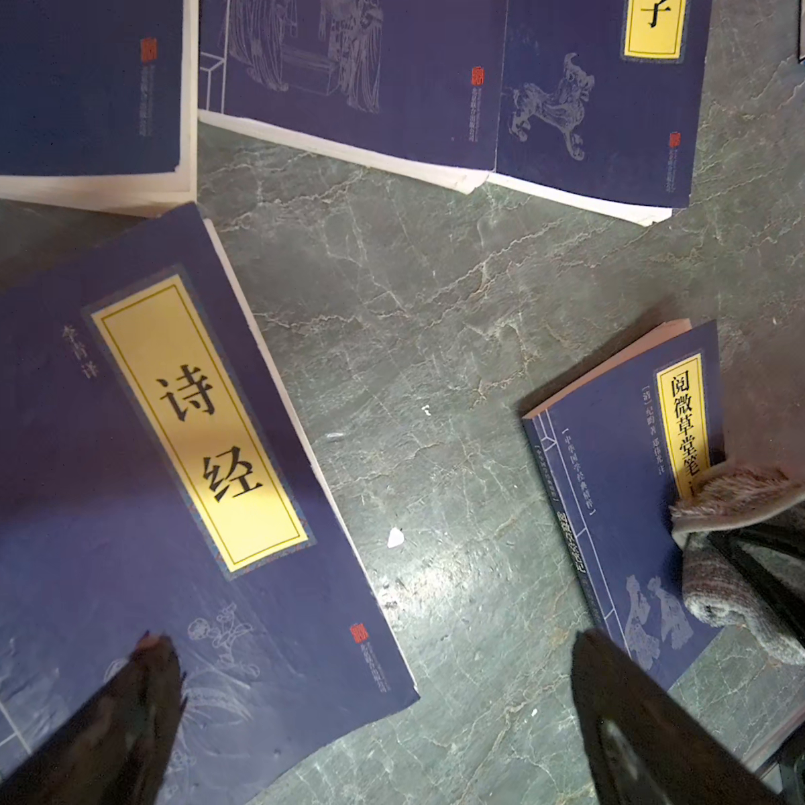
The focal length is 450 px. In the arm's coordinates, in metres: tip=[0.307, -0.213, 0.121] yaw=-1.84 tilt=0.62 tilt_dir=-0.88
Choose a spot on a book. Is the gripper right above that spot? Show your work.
Book: pixel (57, 462)
Going straight down, the gripper lands at: (303, 560)
Gap right in the image ≈ -0.075 m
Gap up in the image ≈ 0.034 m
Image right, in the arm's axes = (cos(yaw), sin(yaw)) = (cos(-1.84), sin(-1.84)) = (-0.266, -0.964)
Image up, in the arm's axes = (-sin(yaw), cos(yaw)) = (0.964, -0.266)
Move = gap right × image right + gap up × image up = -0.075 × (-0.266, -0.964) + 0.034 × (0.964, -0.266) = (0.053, 0.063) m
New position = tip + move = (0.307, -0.213) + (0.053, 0.063) = (0.360, -0.150) m
Length of the move = √(0.053² + 0.063²) = 0.082 m
Lined up (within 0.02 m)? 0.082 ≥ 0.02, so no
